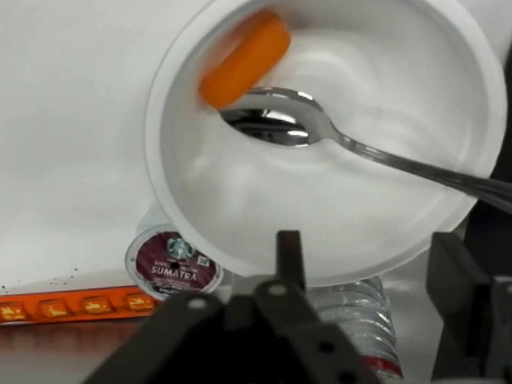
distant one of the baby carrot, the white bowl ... the white bowl
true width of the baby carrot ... 1.8 cm
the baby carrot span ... 5.1 cm
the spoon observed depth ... 26.2 cm
